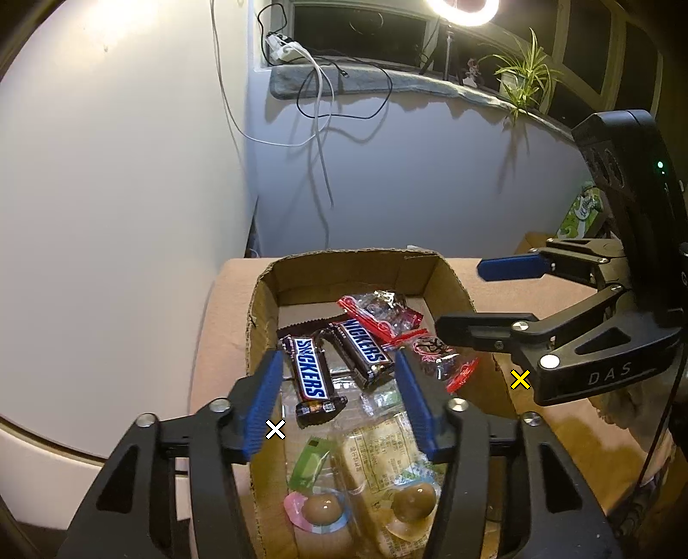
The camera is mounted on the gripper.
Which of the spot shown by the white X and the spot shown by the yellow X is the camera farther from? The spot shown by the yellow X.
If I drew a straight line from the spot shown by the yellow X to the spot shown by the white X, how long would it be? 9.4 in.
